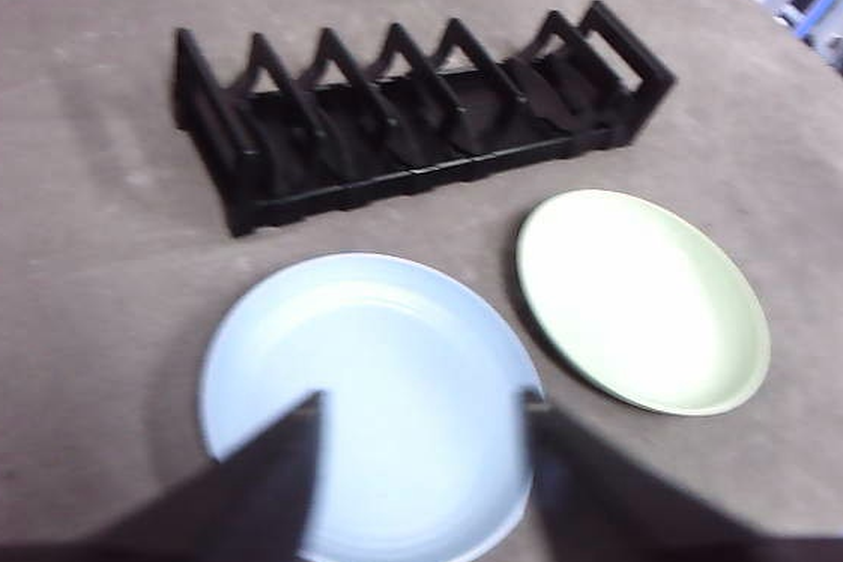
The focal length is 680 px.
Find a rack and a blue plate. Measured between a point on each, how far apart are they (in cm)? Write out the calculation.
Rack: pixel (413, 114), depth: about 55.9 cm
Blue plate: pixel (365, 406), depth: about 40.7 cm
Offset across the image: about 21.1 cm
Depth offset = 55.9 - 40.7 = 15.2 cm
Distance = sqrt(offset across the image^2 + depth offset^2) = sqrt(21.1^2 + 15.2^2) = 26.0 cm
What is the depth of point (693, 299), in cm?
54.9
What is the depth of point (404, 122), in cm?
54.4
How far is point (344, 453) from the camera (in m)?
0.39
